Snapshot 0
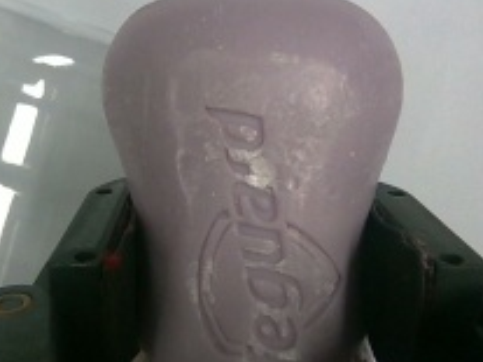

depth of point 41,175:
6.4in
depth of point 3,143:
6.3in
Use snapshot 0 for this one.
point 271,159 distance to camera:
2.7in
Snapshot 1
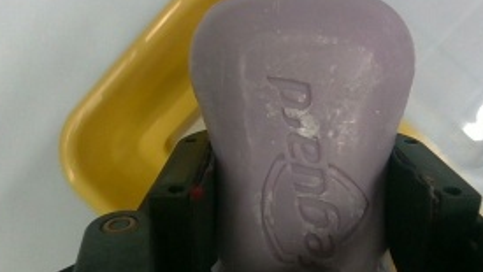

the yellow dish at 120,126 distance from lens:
5.7in
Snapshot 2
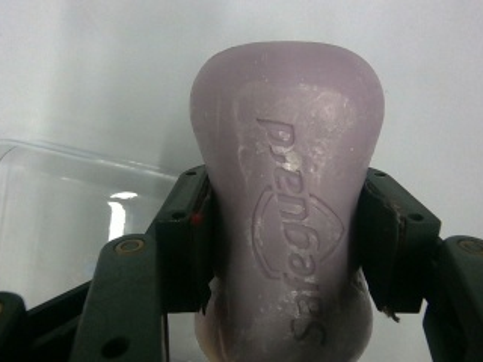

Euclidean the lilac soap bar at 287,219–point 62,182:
5.4in
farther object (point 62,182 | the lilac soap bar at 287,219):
Point 62,182
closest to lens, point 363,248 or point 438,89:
Point 363,248
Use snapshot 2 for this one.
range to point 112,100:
6.2in
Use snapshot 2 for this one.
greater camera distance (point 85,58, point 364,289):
Point 85,58
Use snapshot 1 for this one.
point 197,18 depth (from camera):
5.0in
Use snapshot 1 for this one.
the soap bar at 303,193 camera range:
2.6in
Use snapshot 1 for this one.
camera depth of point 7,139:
6.8in
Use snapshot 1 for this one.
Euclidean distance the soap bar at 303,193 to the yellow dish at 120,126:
3.8in
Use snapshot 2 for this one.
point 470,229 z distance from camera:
6.0in
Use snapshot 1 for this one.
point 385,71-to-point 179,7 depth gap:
2.1in
